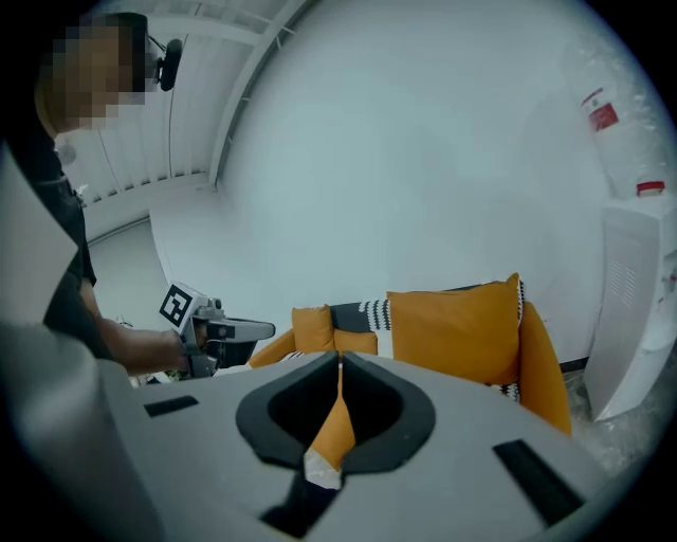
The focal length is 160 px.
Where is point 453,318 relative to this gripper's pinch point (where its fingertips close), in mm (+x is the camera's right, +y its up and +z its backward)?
(390, -108, -362)

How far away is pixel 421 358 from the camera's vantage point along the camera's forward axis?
0.550 meters

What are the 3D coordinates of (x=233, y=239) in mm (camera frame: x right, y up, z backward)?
(-1486, 431, -1941)

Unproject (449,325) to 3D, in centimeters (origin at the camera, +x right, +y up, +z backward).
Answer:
(37.1, -18.7, -47.3)

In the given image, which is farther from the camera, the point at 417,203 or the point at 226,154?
the point at 226,154

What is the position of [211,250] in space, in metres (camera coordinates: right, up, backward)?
(-1.676, 0.267, -1.720)

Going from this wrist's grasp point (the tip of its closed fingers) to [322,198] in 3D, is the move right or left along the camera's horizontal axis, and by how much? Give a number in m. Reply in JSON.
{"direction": "left", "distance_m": 0.108}

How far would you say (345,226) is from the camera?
0.886 m

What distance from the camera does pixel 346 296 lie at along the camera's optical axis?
1.065 m

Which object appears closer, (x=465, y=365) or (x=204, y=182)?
(x=465, y=365)

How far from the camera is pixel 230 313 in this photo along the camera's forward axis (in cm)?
172.5

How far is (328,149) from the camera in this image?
0.770m

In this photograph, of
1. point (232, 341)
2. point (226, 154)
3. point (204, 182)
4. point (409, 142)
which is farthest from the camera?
point (204, 182)

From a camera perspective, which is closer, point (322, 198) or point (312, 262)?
point (322, 198)

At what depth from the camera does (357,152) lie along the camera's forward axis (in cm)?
68.5

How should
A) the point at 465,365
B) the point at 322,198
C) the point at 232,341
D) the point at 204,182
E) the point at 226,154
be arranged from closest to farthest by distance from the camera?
the point at 232,341
the point at 465,365
the point at 322,198
the point at 226,154
the point at 204,182

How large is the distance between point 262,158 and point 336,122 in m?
0.828

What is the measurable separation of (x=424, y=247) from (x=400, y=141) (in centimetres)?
47.5

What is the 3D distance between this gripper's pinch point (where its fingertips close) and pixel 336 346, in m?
1.014

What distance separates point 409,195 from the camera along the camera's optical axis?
0.621 metres

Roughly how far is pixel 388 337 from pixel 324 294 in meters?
0.584

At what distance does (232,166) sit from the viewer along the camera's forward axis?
4.952 ft

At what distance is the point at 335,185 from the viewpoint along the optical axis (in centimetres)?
83.1

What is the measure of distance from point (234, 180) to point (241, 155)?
0.362m

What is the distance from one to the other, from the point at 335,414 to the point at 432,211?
34.58 inches

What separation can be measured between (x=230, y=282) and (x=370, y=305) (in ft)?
5.998

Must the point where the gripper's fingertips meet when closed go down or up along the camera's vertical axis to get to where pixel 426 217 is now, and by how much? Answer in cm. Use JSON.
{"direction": "up", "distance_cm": 28.0}
